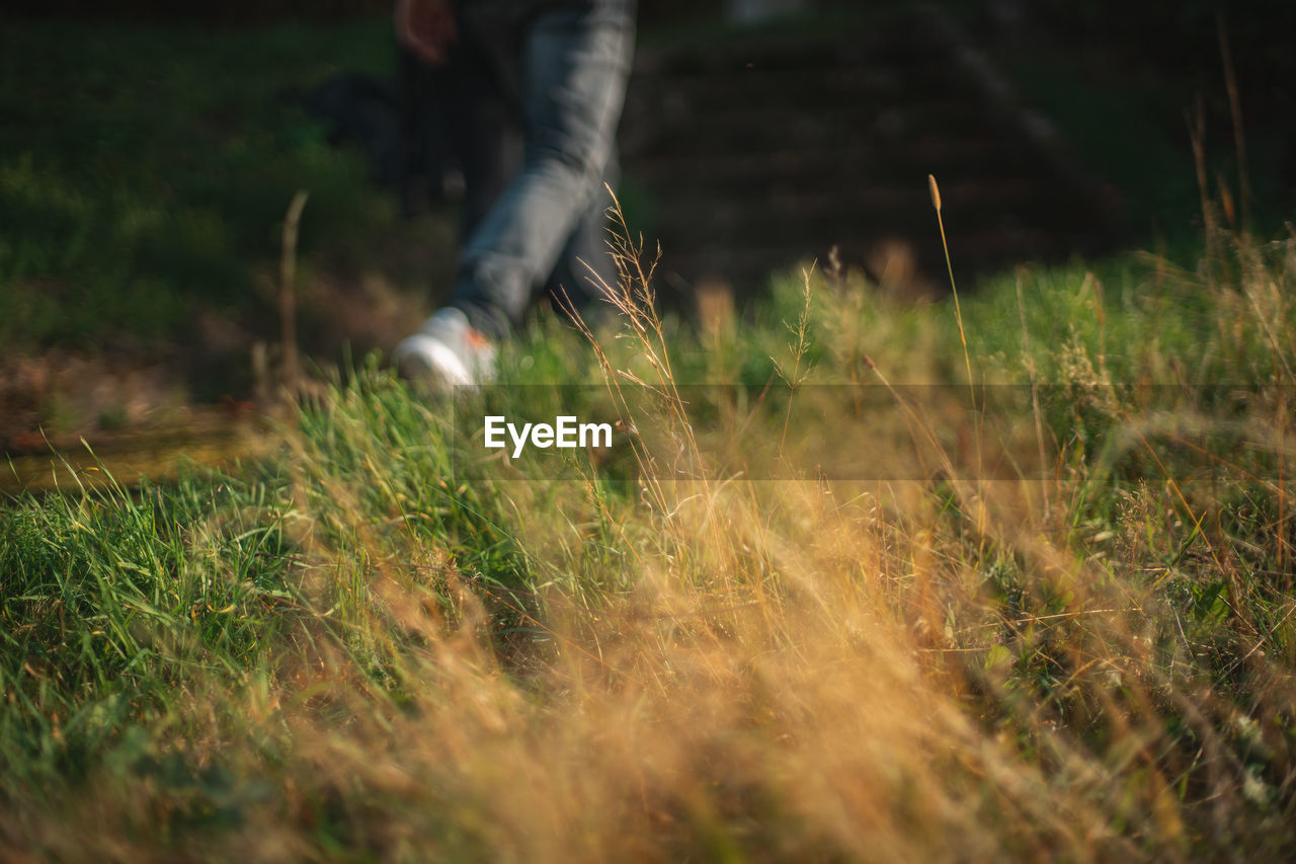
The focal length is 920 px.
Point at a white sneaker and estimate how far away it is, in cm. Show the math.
Position in the image: (446, 351)
Opposite edges: (396, 349), (494, 355)
Apparent size = √((494 − 396)² + (355 − 349)²) = 98 px
Actual size ≈ 21.0 cm
Distance from the camera = focal length × actual size ÷ apparent size = 920 × 21.0 ÷ 98 = 197.1 cm
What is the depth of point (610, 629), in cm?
141.8
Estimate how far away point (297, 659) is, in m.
1.40
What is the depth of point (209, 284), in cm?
270.1
